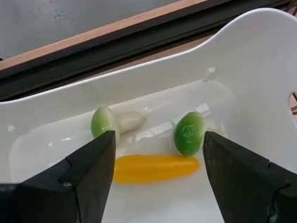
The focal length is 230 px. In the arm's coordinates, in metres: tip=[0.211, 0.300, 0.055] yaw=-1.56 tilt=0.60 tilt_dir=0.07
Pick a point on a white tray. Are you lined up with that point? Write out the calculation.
White tray: pixel (276, 67)
Where the gripper would land if lowered vertically: (154, 150)
Gap right in the picture ≈ 0.064 m
Gap up in the picture ≈ 0.040 m
Picture right, in the arm's axes = (cos(yaw), sin(yaw)) = (cos(-1.56), sin(-1.56)) = (0.011, -1.000)
Picture up, in the arm's axes = (-sin(yaw), cos(yaw)) = (1.000, 0.011)
Move = gap right · picture right + gap up · picture up = 0.064 · (0.011, -1.000) + 0.040 · (1.000, 0.011) = (0.041, -0.064) m
Target = tip + move = (0.211, 0.300) + (0.041, -0.064) = (0.252, 0.236) m
Distance to move = √(0.041² + (-0.064)²) = 0.076 m
Lined up (within 0.02 m)? 0.076 ≥ 0.02, so no
